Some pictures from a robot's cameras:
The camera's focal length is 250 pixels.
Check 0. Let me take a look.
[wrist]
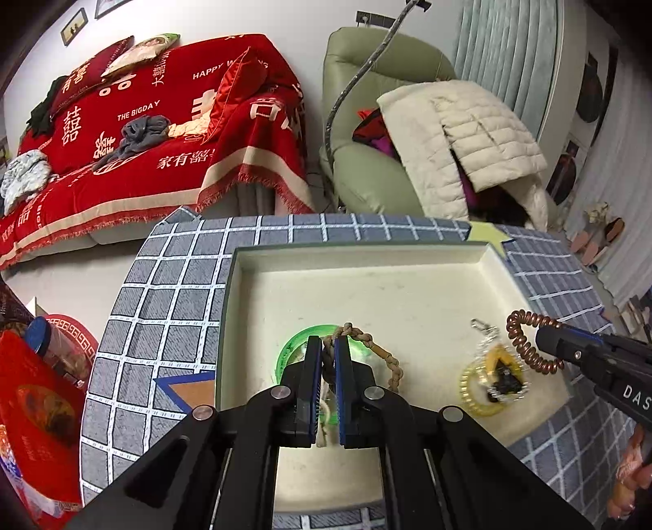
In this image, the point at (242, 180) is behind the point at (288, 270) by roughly 42 cm.
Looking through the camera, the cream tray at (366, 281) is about 25 cm away.
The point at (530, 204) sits 54 cm from the camera.
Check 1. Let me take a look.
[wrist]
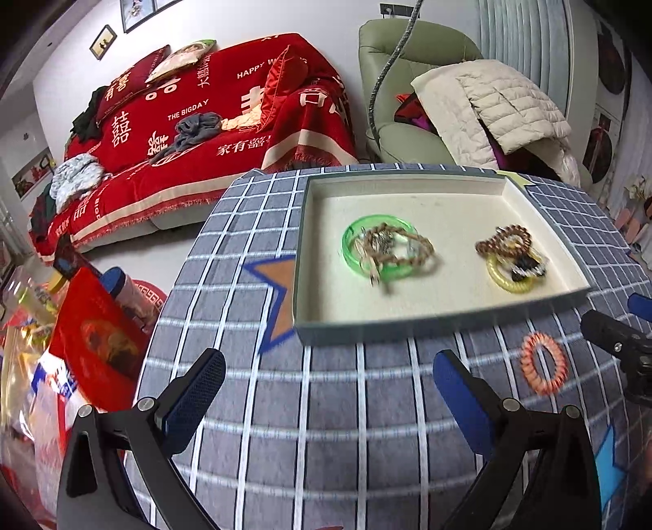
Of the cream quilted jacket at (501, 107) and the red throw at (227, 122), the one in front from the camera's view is the cream quilted jacket.
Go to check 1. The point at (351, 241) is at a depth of 23 cm.
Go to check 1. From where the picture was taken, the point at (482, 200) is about 29 cm away.
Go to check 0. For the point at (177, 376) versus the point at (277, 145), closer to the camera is the point at (177, 376).
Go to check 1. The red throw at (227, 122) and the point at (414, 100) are 92 cm apart.
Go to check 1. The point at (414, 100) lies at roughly 73 cm from the camera.
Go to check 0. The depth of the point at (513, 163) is 42 cm.
